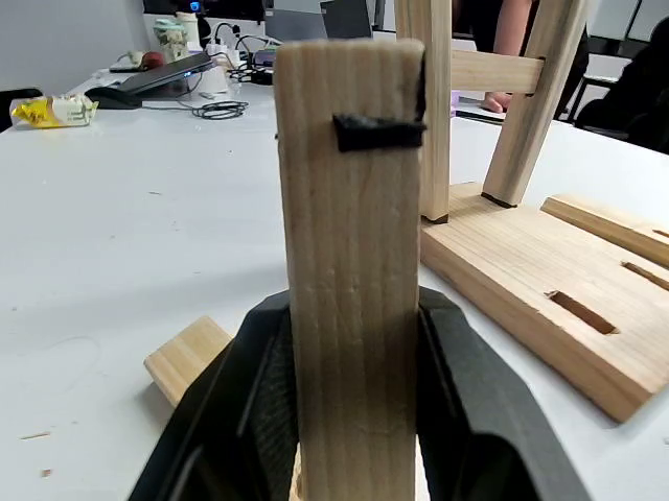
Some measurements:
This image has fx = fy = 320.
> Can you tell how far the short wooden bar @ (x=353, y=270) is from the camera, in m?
About 0.070 m.
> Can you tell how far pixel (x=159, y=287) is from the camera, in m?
About 0.208 m.
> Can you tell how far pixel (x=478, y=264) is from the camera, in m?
About 0.218 m.
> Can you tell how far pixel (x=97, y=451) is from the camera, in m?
About 0.125 m.
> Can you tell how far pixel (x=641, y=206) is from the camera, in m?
About 0.387 m.
